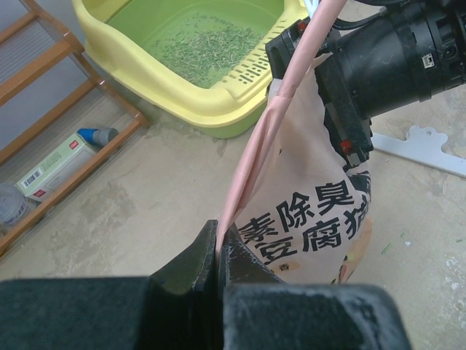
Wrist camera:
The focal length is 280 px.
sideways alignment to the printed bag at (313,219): Right 2.2 inches.
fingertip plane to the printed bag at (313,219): 0.7 inches.
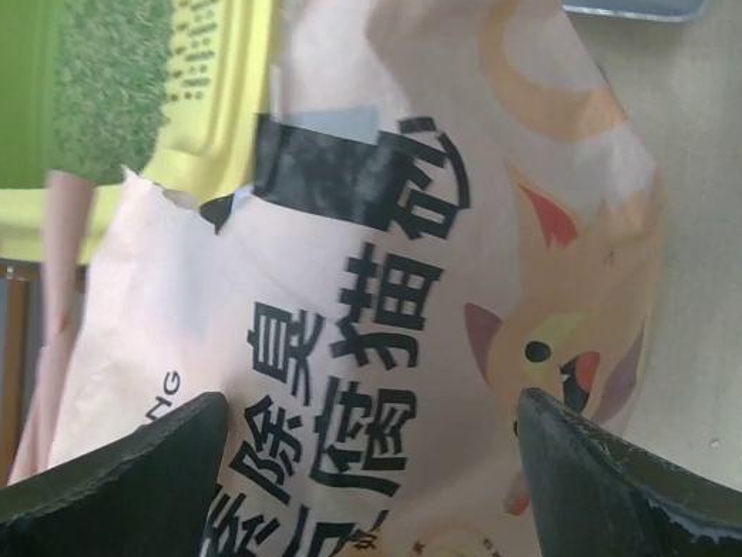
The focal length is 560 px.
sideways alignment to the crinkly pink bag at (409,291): Right 0.4 inches.
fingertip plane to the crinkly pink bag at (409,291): 0.3 inches.
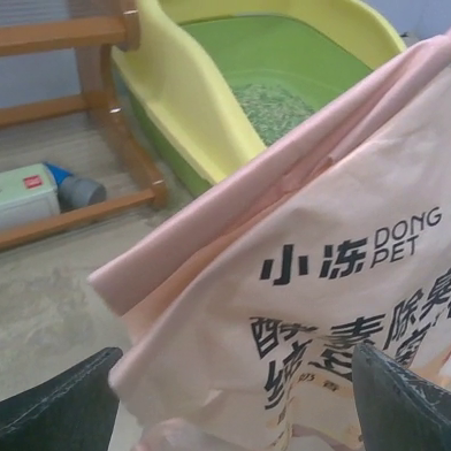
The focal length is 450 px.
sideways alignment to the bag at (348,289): Right 1.4 inches.
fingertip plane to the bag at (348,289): 0.5 inches.
